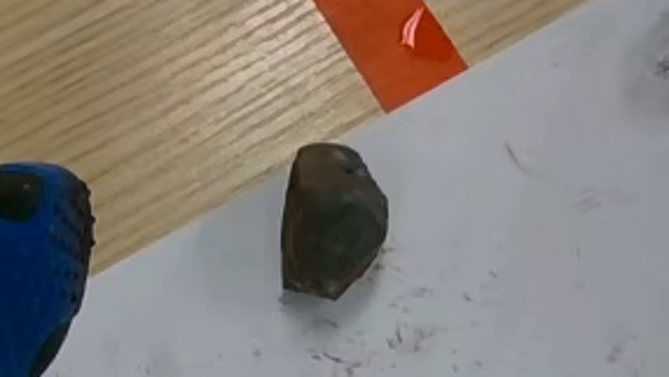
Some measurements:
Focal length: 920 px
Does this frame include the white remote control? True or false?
false
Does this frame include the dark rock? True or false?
true
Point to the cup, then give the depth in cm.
The camera can't see the cup from here.
